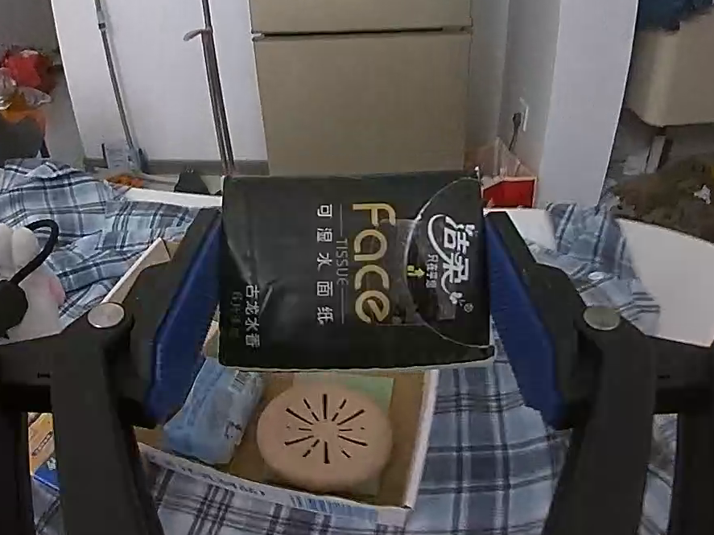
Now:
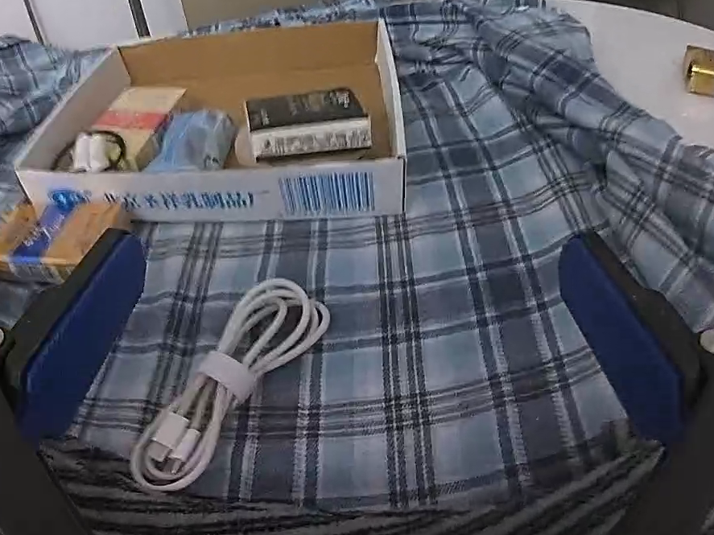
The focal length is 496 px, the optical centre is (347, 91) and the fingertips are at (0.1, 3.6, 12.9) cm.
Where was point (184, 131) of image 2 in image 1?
[212, 391]
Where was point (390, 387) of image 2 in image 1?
out of view
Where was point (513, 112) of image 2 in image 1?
[547, 424]
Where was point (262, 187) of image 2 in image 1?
[273, 491]
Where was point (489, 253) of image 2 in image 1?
out of view
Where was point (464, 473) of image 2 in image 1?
out of view
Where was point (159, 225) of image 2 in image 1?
[175, 475]
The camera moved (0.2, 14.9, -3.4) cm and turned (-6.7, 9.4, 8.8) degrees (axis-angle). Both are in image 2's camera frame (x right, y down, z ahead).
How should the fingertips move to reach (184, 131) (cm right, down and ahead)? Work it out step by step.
Match in image 1: (212, 391)
Lens distortion: too large to triangulate
Estimated depth ≈ 30.0 cm
Right of the camera ≈ -10.3 cm
Down from the camera ≈ 2.5 cm
Offset = (right, down, depth) − fingertips = (-10.3, 2.5, 30.0) − (0.1, 3.6, 12.9) = (-10.4, -1.1, 17.1) cm
If I closed now, would that point be between the fingertips? no
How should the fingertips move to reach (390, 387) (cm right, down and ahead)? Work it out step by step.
Match in image 1: out of view, so can't triangulate
Estimated depth ≈ 17.5 cm
Right of the camera ≈ 1.7 cm
Down from the camera ≈ 12.0 cm
Offset = (right, down, depth) − fingertips = (1.7, 12.0, 17.5) − (0.1, 3.6, 12.9) = (1.6, 8.4, 4.6) cm
If I closed now, would that point be between the fingertips? no
